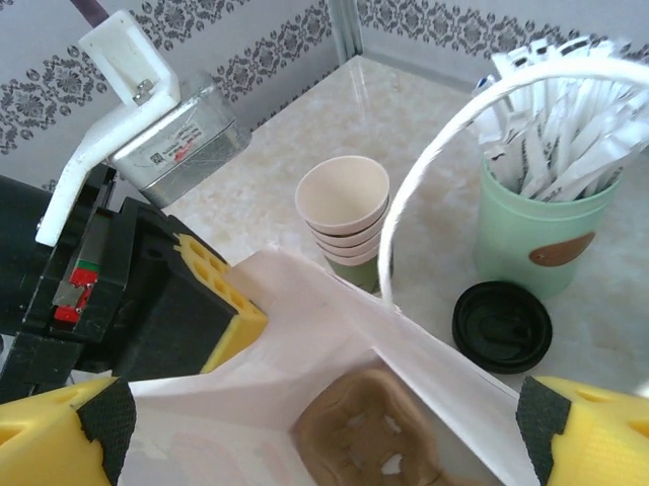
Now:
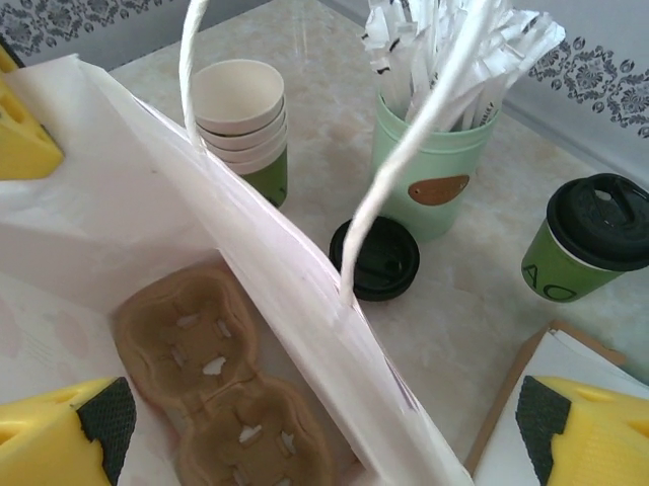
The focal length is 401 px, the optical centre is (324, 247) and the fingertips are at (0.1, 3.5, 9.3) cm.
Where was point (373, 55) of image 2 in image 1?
[486, 146]
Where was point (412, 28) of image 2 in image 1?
[525, 115]
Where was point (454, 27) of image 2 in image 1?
[572, 106]
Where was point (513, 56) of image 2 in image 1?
[648, 124]
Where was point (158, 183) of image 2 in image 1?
[328, 313]
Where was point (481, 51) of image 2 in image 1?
[609, 126]
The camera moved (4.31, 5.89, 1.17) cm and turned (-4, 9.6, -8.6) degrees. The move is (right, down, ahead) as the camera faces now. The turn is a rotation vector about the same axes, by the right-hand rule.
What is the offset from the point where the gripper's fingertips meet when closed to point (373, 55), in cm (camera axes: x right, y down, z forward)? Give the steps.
Match in image 1: (486, 146)
Lens distortion: small
With the camera's turn undone = (486, 146) rotated by (4, -9.6, 8.6) degrees = (429, 142)
Disparity in y = 142 - 55 = 87 px
Pixels from centre = 142 - 247 = -105 px
Depth = (focal length * move down - pixels from centre * move ahead) / disparity = (401 * 5.89 - (-105) * 1.17) / 87 = (2361.89 - (-122.85)) / 87 = 2484.74 / 87 = 28.6 cm
Right of the camera ~ 3.5 cm
Down from the camera ~ -13.8 cm
Offset = (right, down, depth) - fingertips = (3.5, -13.8, 28.6) - (0.1, 3.5, 9.3) = (3.4, -17.3, 19.3) cm
Would the fingertips close on that exact spot? no
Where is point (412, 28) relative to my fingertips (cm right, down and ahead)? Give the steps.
Match in image 1: (525, 115)
Lens distortion: small
With the camera's turn undone = (525, 115) rotated by (4, -9.6, 8.6) degrees = (469, 119)
Disparity in y = 119 - 28 = 91 px
Pixels from centre = 119 - 247 = -128 px
Depth = (focal length * move down - pixels from centre * move ahead) / disparity = (401 * 5.89 - (-128) * 1.17) / 91 = (2361.89 - (-149.76)) / 91 = 2511.65 / 91 = 27.6 cm
Right of the camera ~ 6.1 cm
Down from the camera ~ -15.3 cm
Offset = (right, down, depth) - fingertips = (6.1, -15.3, 27.6) - (0.1, 3.5, 9.3) = (6.0, -18.8, 18.3) cm
Would the fingertips close on that exact spot? no
